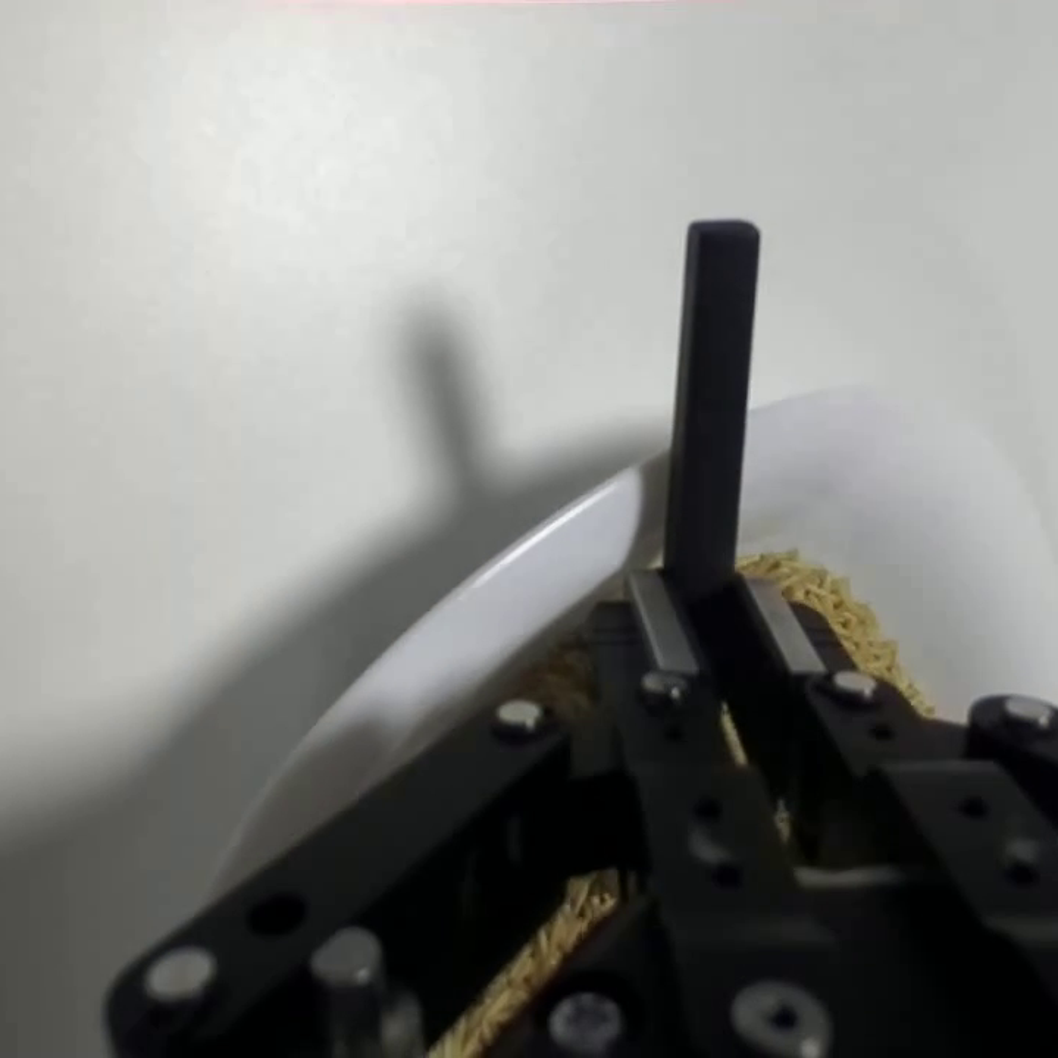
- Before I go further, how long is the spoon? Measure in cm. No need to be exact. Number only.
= 6
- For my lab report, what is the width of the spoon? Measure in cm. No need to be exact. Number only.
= 1
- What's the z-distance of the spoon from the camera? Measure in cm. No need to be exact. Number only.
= 15
